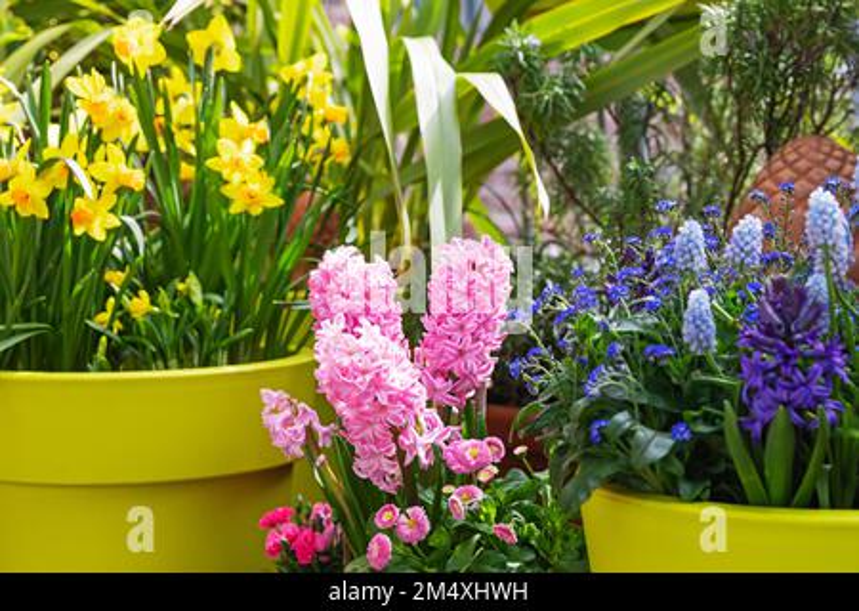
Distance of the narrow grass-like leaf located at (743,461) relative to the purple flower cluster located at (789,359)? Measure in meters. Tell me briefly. Just about 0.09 meters.
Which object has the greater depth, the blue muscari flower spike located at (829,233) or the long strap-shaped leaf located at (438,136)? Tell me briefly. The long strap-shaped leaf is the farther one.
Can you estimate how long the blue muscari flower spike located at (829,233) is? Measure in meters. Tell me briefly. 0.07 meters, roughly.
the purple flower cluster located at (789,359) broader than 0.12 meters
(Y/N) N
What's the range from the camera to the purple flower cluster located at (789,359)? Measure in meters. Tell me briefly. It's about 1.51 meters away.
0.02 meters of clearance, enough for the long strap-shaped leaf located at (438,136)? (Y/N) N
